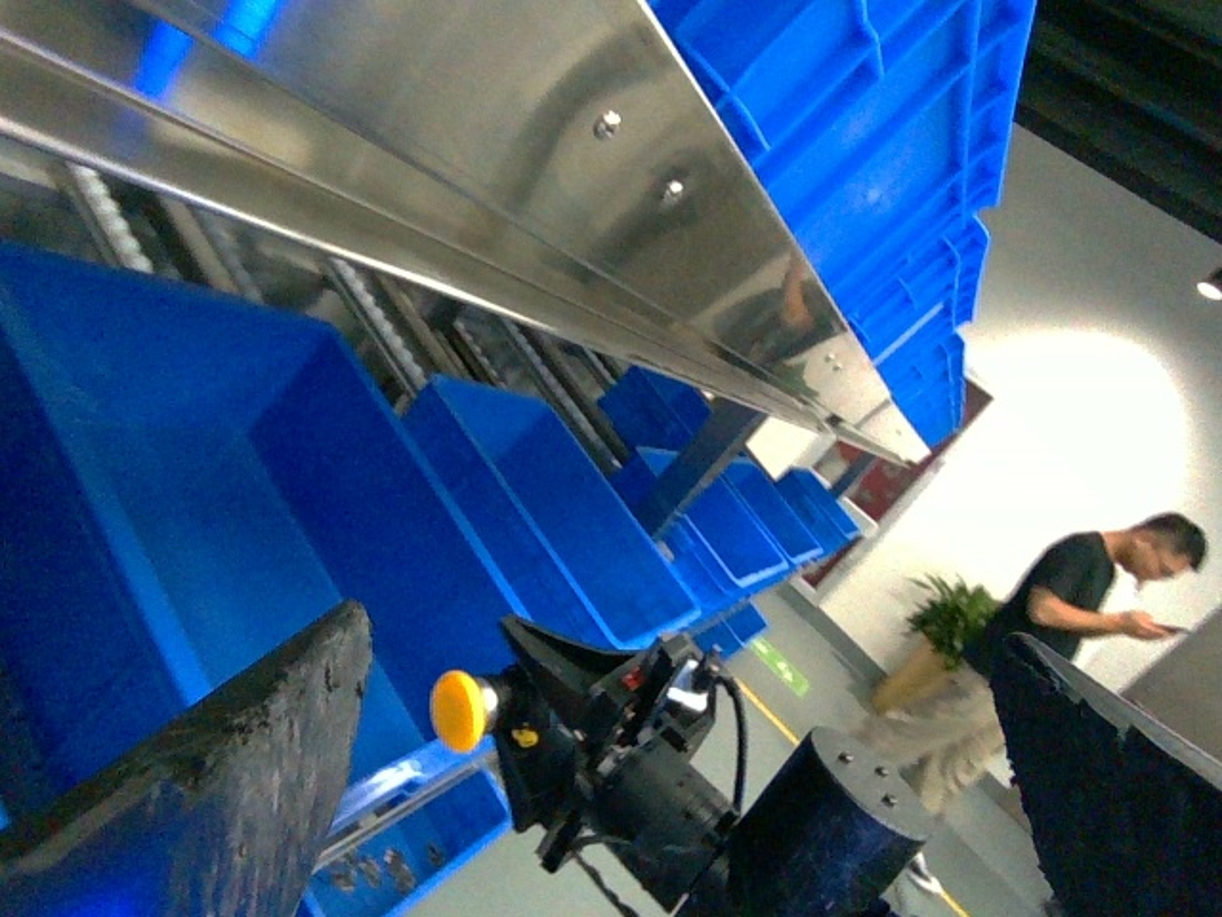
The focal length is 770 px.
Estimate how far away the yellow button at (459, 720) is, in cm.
36.6
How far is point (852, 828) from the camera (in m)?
0.279
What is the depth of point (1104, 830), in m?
0.079
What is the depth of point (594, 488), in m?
0.980
